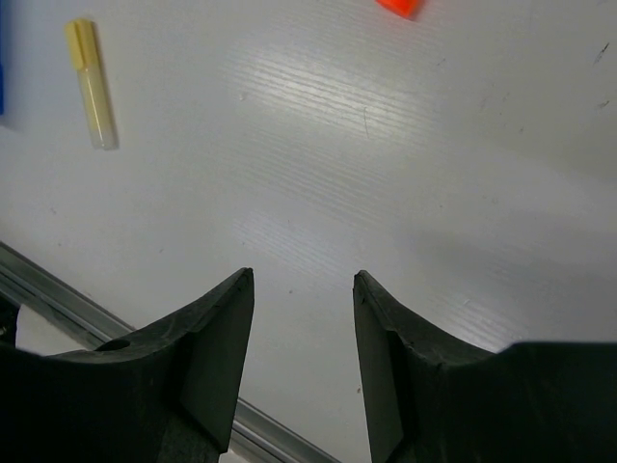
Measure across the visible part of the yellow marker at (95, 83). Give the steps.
True size ~ 2.4 cm
Edges: (79, 87), (105, 81)
Size in the image = sqrt((105 - 79)**2 + (87 - 81)**2) = 27 px
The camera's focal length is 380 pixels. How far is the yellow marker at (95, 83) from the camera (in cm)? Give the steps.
Distance = focal length * true size / size in the image = 380 * 2.4 / 27 = 33.8 cm
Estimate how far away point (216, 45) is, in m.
0.306
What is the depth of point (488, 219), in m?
0.254
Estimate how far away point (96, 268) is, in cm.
42.6
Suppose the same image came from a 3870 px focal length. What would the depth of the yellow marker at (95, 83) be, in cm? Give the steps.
Distance = focal length * true size / size in the image = 3870 * 2.4 / 27 = 344.0 cm
